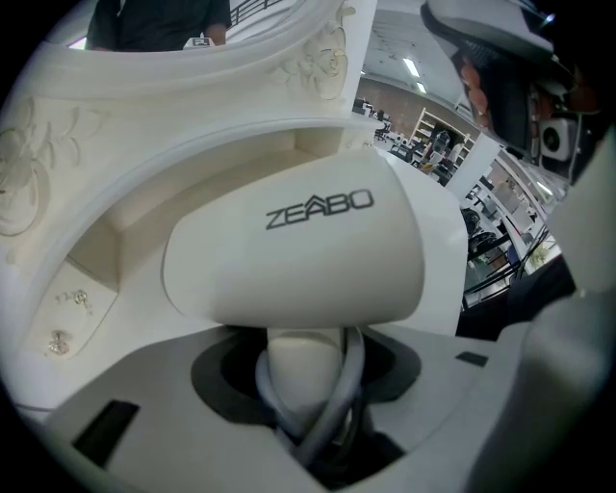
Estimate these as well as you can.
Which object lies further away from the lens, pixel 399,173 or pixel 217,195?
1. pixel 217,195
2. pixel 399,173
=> 2.
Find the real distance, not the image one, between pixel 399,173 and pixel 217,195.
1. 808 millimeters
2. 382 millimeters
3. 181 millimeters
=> 2.
